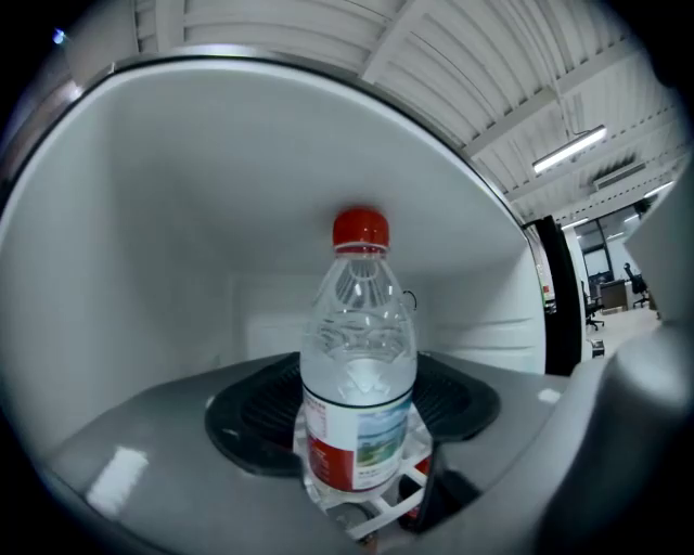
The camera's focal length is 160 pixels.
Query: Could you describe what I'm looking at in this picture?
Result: A clear plastic bottle with a red cap and a colourful label stands in the middle of a rounded white compartment, above a grey surface with a black ridged piece. The view is a wide fisheye one, and at the right you can see an office-like room with chairs under a white ribbed ceiling.
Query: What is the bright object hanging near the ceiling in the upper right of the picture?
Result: It is a long, tube-style ceiling light.
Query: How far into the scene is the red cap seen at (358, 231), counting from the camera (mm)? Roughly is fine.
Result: 67 millimeters.
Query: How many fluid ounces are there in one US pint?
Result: 16 US fluid ounces
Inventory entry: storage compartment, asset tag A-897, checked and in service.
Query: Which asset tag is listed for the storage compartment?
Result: The storage compartment's asset tag is A-897.
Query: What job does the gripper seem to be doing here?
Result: Picking up or placing a bottle
